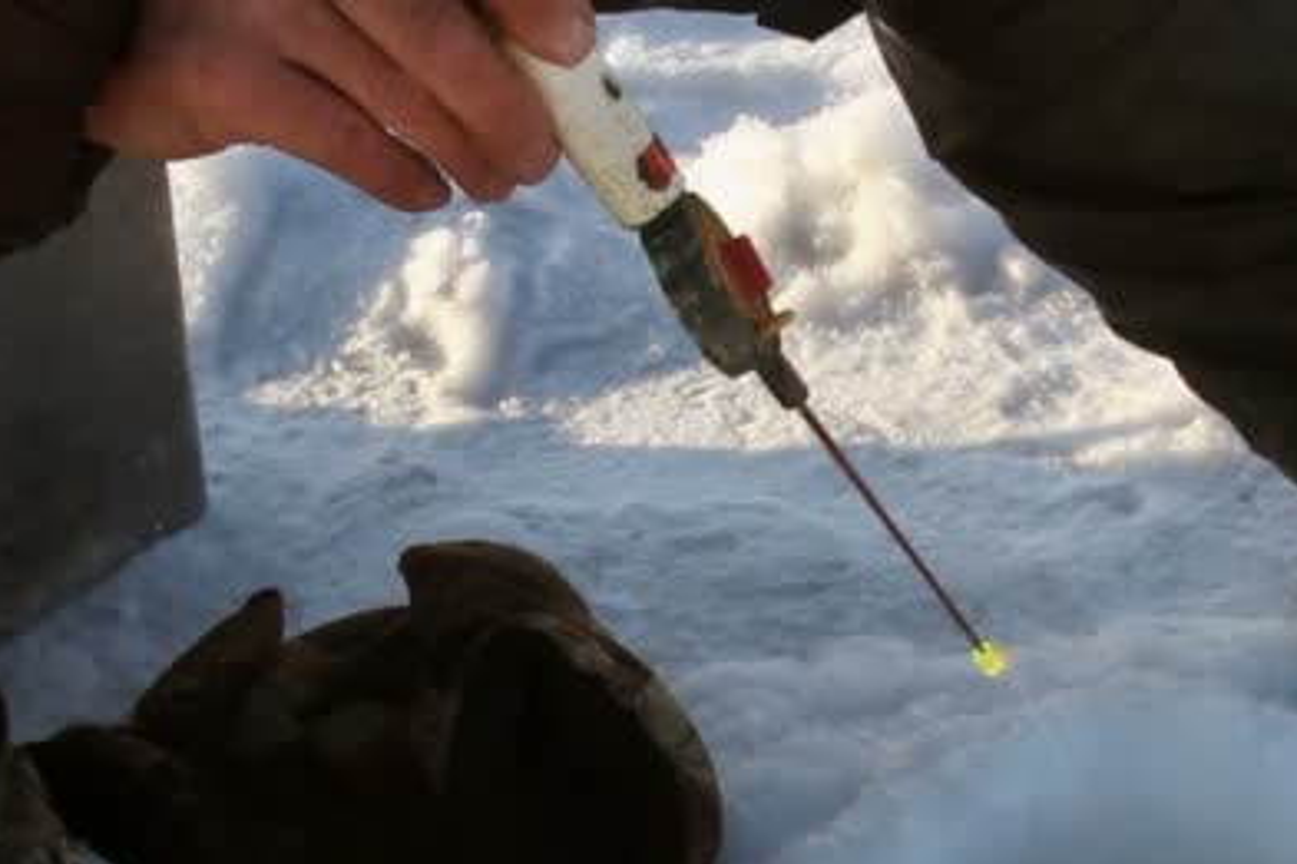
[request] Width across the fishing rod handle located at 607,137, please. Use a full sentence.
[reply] The width across the fishing rod handle located at 607,137 works out to 27 millimeters.
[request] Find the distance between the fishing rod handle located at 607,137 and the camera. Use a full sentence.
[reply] The camera is separated from the fishing rod handle located at 607,137 by 1016 millimeters.
